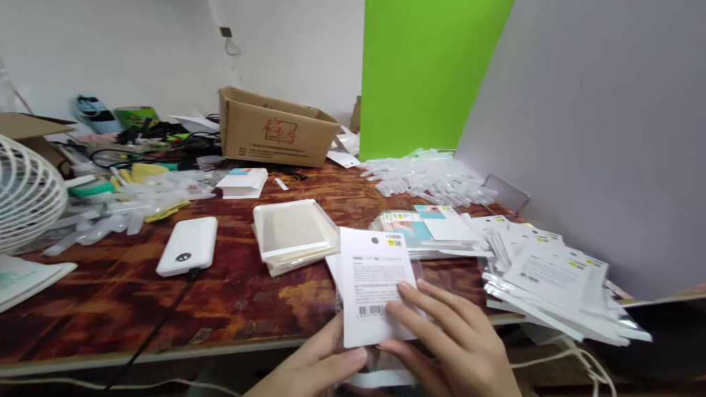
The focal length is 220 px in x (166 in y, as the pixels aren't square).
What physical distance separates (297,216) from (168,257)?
8.57 inches

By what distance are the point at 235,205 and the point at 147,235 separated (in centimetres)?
17.4

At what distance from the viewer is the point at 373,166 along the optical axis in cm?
76.7

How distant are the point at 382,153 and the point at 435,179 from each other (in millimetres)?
237

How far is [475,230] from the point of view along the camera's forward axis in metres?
0.432

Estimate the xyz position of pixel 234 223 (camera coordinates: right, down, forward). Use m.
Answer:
(-0.253, 0.071, 0.461)

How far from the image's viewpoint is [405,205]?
22.07 inches

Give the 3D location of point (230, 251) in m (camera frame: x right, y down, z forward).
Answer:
(-0.222, 0.128, 0.391)

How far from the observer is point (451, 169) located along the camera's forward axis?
2.216ft

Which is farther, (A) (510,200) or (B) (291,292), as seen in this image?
(A) (510,200)

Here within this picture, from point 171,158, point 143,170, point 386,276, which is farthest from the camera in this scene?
point 171,158

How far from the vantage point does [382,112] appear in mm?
699

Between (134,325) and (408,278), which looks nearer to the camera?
(408,278)

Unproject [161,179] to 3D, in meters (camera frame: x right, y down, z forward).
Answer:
(-0.472, -0.062, 0.527)

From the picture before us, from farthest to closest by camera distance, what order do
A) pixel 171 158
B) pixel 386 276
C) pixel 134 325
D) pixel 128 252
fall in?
pixel 171 158, pixel 128 252, pixel 134 325, pixel 386 276

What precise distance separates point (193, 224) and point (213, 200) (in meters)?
0.147

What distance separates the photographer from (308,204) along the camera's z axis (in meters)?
0.478

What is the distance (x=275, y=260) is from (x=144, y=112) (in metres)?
1.266

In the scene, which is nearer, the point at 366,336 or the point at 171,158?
the point at 366,336

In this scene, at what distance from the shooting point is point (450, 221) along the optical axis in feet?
1.469

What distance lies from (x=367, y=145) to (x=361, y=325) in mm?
692

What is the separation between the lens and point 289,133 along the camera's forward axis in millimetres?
618

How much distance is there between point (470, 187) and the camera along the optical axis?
620 millimetres
